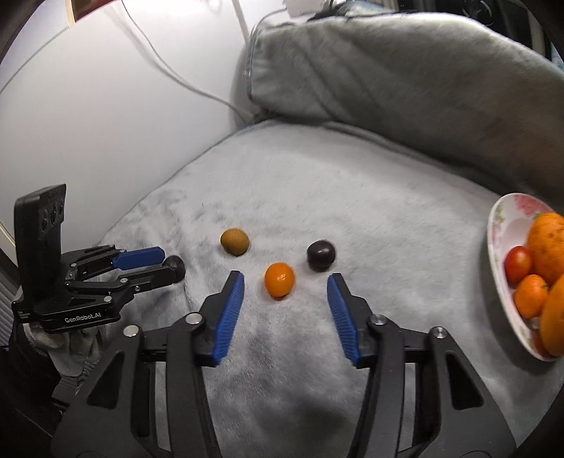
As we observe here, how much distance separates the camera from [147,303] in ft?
0.596

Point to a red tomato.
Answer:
[517,264]

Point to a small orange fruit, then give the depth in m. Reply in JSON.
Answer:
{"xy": [279, 280], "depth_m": 0.159}

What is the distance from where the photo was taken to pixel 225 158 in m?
0.353

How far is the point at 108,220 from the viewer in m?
0.306

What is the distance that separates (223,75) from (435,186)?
0.411m

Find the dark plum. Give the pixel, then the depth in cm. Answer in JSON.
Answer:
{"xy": [176, 265], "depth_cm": 19.5}

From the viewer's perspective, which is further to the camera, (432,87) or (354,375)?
(432,87)

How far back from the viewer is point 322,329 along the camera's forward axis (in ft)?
0.458

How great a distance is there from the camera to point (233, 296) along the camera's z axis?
0.097 m

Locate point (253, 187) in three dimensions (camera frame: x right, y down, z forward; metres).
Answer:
(-0.038, -0.045, 0.275)

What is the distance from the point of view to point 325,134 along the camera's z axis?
32.8cm

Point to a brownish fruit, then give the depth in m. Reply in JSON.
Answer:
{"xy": [234, 241], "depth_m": 0.198}

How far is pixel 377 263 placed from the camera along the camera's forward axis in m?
0.166

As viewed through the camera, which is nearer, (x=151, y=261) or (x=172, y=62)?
(x=151, y=261)

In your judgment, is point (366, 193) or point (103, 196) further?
point (103, 196)

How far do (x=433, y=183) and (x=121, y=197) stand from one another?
0.482 m

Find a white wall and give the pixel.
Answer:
(105, 106)

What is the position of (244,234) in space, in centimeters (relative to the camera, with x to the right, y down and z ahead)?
(-3.7, 1.1, 20.7)

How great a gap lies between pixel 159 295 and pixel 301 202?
182 millimetres

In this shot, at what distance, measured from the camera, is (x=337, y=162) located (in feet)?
0.886

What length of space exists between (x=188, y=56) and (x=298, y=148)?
0.901 ft

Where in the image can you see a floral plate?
(500, 229)
